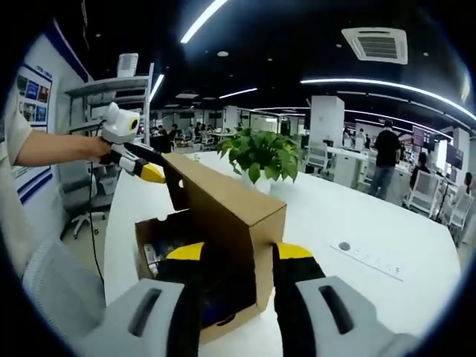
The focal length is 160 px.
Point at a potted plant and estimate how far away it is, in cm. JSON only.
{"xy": [266, 155], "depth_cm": 61.6}
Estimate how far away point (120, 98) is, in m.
2.23
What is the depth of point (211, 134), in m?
5.80
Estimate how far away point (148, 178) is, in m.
0.25
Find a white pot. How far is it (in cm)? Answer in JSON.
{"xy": [262, 185], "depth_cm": 69.4}
